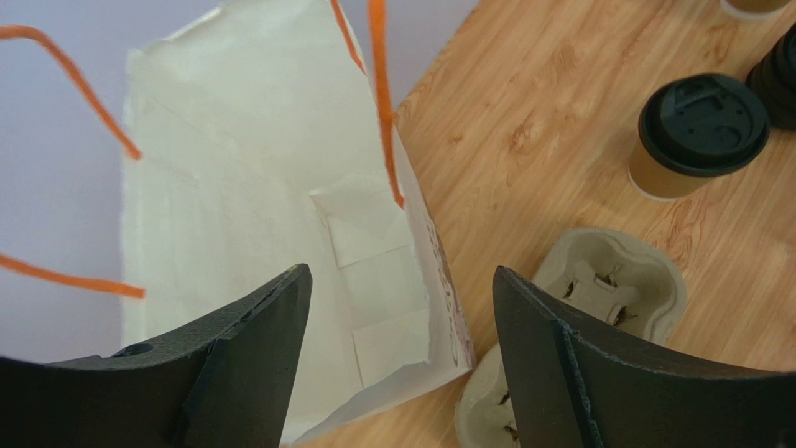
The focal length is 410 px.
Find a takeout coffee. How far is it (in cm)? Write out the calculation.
Position in the image: (703, 120)
Opposite edges: (669, 84), (713, 177)
Size in the image = sqrt((713 - 669)^2 + (177 - 84)^2) = 103 px
Actual size: about 8.1 cm
Distance from the camera = focal length * actual size / size in the image = 410 * 8.1 / 103 = 32.2 cm
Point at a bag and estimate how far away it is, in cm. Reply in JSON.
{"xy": [261, 191], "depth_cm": 32.9}
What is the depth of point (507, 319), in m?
0.133
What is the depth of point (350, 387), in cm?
37.5
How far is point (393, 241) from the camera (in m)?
0.443
